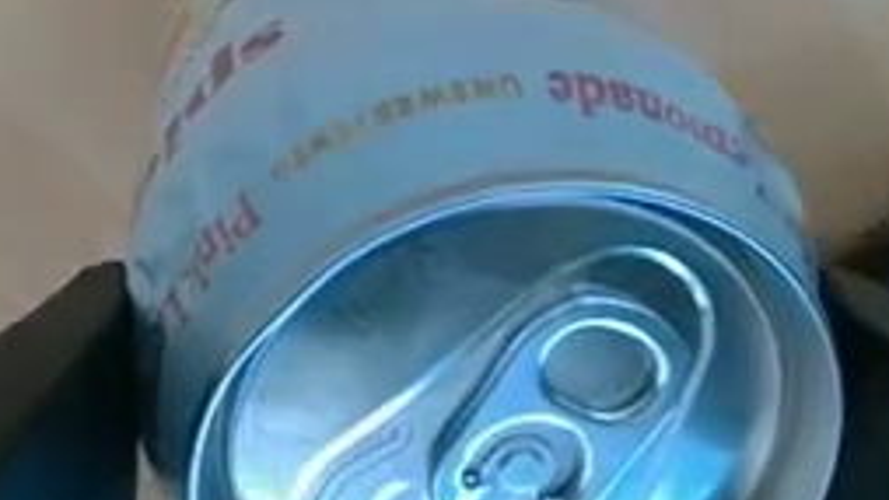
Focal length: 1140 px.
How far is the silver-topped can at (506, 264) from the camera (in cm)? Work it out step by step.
Real size ~ 5.4 cm
Edge pixels: (139, 305), (803, 232)
Apparent size = sqrt((803 - 139)**2 + (305 - 232)**2) = 668 px
Distance from the camera = focal length * real size / apparent size = 1140 * 5.4 / 668 = 9.2 cm
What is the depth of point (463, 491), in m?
0.098
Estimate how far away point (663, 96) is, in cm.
9.5
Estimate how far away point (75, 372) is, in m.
0.081
